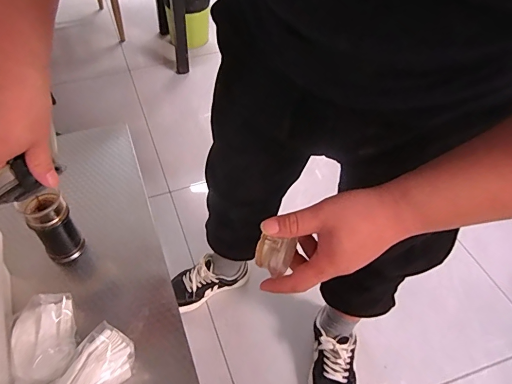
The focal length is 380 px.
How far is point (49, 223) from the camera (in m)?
0.516
